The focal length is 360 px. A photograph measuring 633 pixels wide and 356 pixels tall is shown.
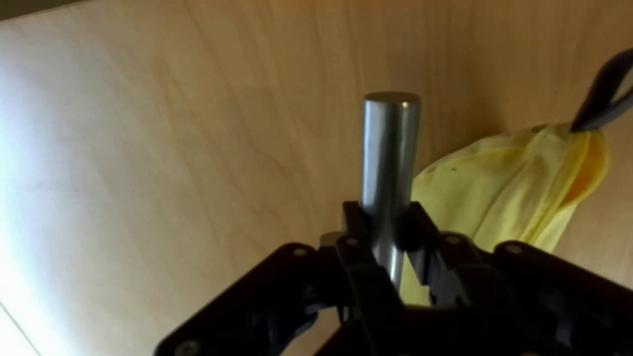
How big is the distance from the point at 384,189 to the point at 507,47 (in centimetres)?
10.9

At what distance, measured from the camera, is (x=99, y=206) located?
28.4 centimetres

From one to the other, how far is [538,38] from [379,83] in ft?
0.272

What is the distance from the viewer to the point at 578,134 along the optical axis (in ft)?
0.484

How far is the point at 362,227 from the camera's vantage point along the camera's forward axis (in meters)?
0.139

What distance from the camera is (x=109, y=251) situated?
0.305m

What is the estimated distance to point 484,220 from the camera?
178 mm

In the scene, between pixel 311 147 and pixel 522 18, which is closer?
pixel 522 18

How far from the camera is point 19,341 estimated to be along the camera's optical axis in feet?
1.283

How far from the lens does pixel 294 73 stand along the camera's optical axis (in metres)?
0.210

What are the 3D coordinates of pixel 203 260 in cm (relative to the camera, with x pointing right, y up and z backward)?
(-9.3, -6.5, -29.3)

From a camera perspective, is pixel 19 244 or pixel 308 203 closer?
pixel 308 203

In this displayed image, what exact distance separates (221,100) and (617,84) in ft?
0.635

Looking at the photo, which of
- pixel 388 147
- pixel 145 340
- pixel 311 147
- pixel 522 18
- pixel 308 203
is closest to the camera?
pixel 388 147

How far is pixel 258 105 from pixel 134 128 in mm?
91

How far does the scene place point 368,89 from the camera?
0.209 metres

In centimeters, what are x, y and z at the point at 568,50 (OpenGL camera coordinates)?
(12.9, 6.7, -18.6)

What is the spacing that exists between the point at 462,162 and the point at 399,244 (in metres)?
0.060

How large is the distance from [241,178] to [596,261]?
24.5cm

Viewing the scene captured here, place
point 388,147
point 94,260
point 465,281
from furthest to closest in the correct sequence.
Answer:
point 94,260, point 388,147, point 465,281

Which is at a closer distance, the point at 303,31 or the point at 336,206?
the point at 303,31

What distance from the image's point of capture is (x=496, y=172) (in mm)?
170

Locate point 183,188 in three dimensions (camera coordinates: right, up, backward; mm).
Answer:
(-97, -6, -262)
